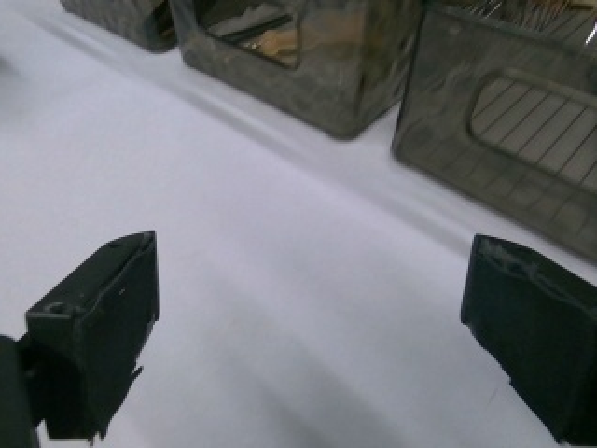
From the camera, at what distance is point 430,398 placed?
0.14 metres

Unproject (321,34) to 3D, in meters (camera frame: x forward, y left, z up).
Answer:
(0.190, -0.011, 0.089)

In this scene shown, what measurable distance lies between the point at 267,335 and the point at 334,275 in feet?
0.12

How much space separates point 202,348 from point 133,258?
3.19 inches

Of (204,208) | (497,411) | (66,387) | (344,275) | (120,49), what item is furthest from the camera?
(120,49)

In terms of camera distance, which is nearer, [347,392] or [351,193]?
[347,392]

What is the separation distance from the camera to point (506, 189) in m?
0.18

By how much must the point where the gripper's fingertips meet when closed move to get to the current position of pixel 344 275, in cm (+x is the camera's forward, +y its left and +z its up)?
(5.6, -1.8, -1.5)

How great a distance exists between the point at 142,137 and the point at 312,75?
0.342 feet

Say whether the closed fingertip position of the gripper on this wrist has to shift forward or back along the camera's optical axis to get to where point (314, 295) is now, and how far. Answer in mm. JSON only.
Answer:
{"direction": "forward", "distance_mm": 50}

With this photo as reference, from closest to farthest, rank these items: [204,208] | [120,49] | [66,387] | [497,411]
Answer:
1. [66,387]
2. [497,411]
3. [204,208]
4. [120,49]

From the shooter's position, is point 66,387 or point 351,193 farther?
point 351,193

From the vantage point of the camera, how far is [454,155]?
7.35 inches

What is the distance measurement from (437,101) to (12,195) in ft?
0.70

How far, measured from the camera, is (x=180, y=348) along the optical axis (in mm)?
149

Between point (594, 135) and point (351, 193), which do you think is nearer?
point (351, 193)

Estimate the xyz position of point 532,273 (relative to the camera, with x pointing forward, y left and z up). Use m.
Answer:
(0.078, -0.043, -0.009)

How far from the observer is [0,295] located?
6.43 inches

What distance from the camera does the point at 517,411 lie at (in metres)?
0.14

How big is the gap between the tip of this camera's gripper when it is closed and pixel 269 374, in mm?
57

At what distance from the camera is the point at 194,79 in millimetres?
272

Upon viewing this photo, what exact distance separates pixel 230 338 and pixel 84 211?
10.4 cm

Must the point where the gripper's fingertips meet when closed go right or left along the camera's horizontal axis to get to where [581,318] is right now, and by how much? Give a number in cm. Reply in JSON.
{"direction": "right", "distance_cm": 4.4}

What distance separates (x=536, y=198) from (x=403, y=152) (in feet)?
0.20

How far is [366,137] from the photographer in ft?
0.75

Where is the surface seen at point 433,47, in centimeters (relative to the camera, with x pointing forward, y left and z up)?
(16.5, -5.3, 7.0)

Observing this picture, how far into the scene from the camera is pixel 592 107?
0.458 ft
